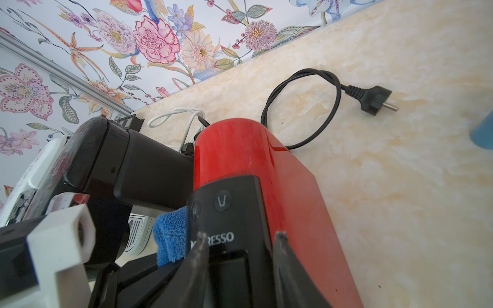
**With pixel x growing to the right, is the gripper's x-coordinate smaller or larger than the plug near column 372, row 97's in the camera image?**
smaller

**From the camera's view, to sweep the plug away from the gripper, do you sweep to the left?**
no

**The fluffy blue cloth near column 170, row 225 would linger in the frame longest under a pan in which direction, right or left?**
left

